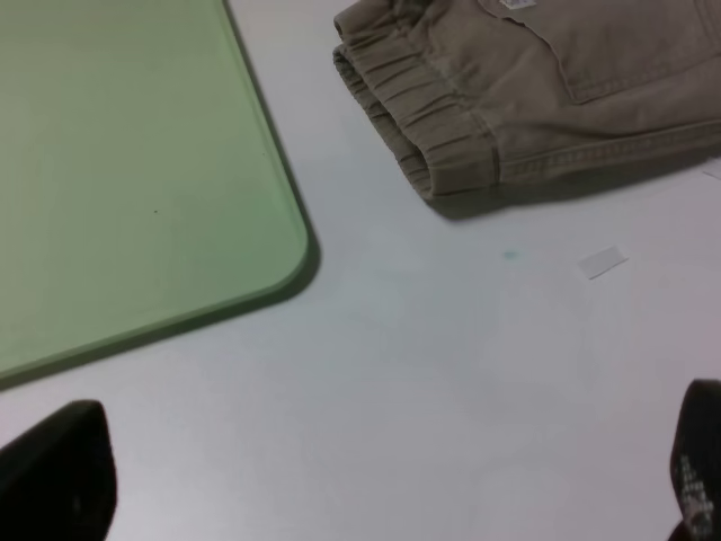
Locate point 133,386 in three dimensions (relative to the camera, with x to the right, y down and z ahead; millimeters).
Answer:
(-124, 65, 377)

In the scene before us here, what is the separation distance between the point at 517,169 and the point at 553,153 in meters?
0.024

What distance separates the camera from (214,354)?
385 mm

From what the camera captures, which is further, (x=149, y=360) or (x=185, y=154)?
(x=185, y=154)

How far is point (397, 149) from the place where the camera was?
44.6cm

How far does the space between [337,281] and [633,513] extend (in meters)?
0.196

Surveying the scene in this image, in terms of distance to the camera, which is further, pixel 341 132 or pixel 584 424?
pixel 341 132

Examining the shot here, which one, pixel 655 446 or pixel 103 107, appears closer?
pixel 655 446

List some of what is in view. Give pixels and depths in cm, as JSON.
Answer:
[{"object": "waistband", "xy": [417, 107], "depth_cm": 42.4}]

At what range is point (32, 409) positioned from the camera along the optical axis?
0.373 metres

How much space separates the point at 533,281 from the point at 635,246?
6.7cm

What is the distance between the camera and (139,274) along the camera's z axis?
41.1 centimetres

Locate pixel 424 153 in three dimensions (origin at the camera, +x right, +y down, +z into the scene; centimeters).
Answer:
(3.8, -6.6, 39.7)

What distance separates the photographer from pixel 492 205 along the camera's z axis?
16.85 inches

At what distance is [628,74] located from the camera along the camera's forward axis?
1.453ft

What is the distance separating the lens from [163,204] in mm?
437

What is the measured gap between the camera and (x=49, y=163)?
1.507 feet

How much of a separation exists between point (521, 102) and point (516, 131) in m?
0.028
